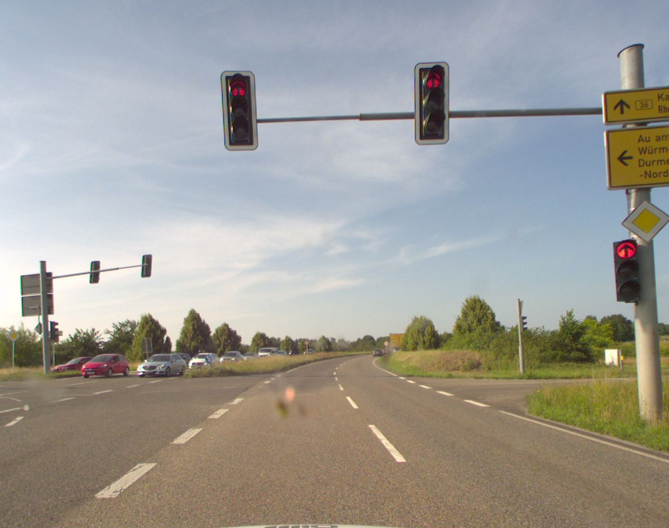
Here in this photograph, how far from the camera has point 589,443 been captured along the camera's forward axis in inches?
294

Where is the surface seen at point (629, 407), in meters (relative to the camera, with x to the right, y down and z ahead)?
(5.79, 2.83, 9.33)

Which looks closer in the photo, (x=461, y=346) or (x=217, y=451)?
(x=217, y=451)

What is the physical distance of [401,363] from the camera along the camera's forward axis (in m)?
39.7

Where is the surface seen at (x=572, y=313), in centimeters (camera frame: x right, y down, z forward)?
(1481, 317, 3033)

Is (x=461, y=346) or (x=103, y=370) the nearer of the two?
(x=103, y=370)

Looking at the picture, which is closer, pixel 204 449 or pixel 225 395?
pixel 204 449

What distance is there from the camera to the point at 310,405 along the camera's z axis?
12.5 meters

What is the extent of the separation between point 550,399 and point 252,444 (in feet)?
26.5

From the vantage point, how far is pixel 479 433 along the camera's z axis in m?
8.33

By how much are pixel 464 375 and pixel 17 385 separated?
934 inches

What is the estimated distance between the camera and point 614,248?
9.32 m

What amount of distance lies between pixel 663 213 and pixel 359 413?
716 cm

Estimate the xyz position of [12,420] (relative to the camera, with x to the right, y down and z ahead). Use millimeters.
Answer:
(-7509, 3512, 9682)

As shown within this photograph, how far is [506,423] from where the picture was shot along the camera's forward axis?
9580mm

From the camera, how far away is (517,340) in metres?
31.0

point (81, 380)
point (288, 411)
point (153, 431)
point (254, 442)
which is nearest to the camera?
point (254, 442)

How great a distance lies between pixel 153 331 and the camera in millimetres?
64609

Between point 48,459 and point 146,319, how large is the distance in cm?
6453

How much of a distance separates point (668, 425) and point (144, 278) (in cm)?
2623

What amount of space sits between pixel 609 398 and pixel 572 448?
438cm

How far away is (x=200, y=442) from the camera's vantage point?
23.9ft

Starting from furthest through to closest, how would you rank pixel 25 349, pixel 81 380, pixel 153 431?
pixel 25 349, pixel 81 380, pixel 153 431
